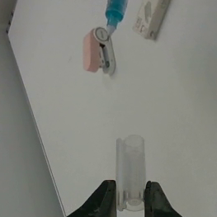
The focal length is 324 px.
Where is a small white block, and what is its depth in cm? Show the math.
Position in the image: (152, 11)
Edges: (139, 9), (164, 17)
Size in the image = √((164 − 139)² + (17 − 9)²) = 26 px
Real size ≈ 3.2 cm
Depth = focal length × real size / size in the image = 324 × 3.2 / 26 = 39.9 cm
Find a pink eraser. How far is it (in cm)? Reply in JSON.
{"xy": [93, 51], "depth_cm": 44.9}
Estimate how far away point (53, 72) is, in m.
0.624
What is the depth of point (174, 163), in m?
0.391
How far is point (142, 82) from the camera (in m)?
0.422
